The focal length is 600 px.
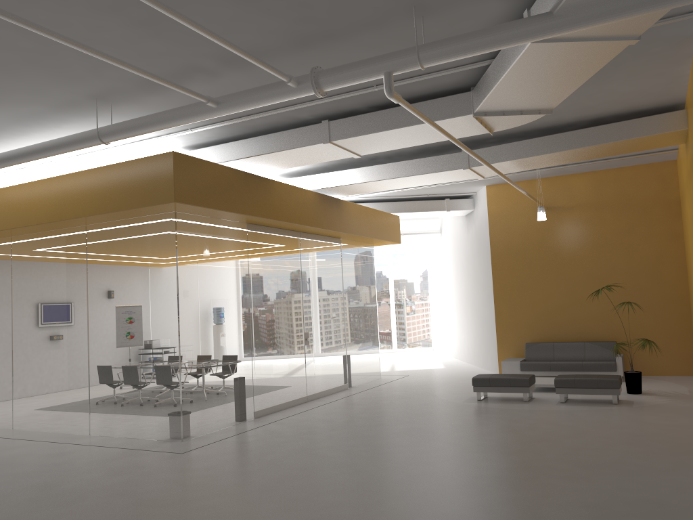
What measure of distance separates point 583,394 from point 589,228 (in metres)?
4.80

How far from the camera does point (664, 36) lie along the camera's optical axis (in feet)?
21.1

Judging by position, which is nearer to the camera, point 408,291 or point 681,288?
point 681,288

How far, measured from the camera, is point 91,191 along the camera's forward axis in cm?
875

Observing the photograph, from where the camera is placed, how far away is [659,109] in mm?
9040

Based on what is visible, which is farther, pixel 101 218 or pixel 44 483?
pixel 101 218

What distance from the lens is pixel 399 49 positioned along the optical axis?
6.43 m

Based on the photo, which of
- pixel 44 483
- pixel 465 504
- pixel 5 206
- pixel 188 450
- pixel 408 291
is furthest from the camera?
pixel 408 291

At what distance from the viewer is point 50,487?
6477 millimetres

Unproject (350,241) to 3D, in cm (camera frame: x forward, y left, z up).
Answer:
(1370, -10, 42)

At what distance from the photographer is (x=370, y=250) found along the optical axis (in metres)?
14.6

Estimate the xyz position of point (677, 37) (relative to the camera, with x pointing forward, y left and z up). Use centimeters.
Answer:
(650, -358, 241)

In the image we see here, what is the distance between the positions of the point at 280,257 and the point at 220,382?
2740 millimetres

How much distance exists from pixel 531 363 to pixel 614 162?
15.0ft

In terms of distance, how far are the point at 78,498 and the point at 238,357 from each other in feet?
12.8

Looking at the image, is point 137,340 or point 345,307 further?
point 345,307

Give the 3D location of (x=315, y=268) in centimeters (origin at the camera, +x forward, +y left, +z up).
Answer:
(1218, 64, -17)

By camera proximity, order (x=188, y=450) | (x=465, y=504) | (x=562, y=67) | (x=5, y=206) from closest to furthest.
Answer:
(x=465, y=504), (x=562, y=67), (x=188, y=450), (x=5, y=206)

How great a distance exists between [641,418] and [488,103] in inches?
195

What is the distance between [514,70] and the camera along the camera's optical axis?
6.16 metres

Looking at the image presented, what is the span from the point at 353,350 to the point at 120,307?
573cm

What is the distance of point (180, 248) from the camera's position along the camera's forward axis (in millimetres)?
8740

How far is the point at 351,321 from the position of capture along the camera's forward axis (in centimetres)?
1341
